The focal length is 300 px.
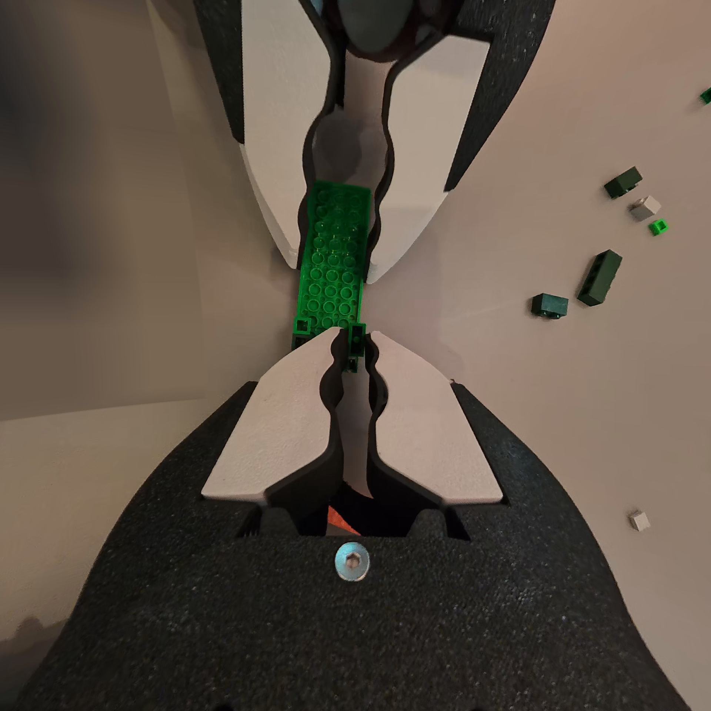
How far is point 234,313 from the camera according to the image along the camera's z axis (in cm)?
15.4

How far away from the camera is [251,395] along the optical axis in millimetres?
89

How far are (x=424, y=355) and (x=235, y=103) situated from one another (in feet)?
0.43

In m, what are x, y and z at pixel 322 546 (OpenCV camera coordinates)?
(-0.006, 0.033, 0.051)

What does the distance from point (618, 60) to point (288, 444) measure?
313mm

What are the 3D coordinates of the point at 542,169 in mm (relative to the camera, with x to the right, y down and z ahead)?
(115, -114, 183)

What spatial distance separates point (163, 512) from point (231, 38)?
0.419 feet

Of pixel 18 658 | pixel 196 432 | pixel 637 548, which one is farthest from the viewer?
pixel 637 548

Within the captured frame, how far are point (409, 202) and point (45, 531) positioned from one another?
0.704 ft

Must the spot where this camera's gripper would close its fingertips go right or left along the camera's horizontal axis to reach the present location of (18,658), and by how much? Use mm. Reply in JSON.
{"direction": "left", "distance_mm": 146}

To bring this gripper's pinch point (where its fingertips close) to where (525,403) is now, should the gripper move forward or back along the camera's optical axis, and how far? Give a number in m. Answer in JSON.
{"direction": "forward", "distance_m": 0.025}

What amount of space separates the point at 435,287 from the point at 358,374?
0.216 ft

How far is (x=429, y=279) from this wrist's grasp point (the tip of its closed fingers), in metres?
0.06

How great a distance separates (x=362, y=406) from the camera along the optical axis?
15.7 cm

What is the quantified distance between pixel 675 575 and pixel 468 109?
10.24 inches

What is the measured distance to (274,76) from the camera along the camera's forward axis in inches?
3.67

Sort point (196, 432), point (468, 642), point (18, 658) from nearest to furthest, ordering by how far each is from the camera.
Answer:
point (468, 642)
point (196, 432)
point (18, 658)

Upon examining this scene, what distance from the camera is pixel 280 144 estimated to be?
10.7cm

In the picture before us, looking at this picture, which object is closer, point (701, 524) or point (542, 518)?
point (542, 518)

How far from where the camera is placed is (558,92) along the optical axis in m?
0.19

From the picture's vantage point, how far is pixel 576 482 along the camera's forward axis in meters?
0.17

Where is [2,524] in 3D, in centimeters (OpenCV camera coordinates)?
(-15.7, 7.6, 13.3)

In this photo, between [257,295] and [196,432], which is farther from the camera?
[257,295]

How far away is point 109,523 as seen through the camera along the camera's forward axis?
0.14 m

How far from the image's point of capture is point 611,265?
17.3 centimetres

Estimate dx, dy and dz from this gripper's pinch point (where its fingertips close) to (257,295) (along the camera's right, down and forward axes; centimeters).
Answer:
(-5.1, -2.2, 1.3)
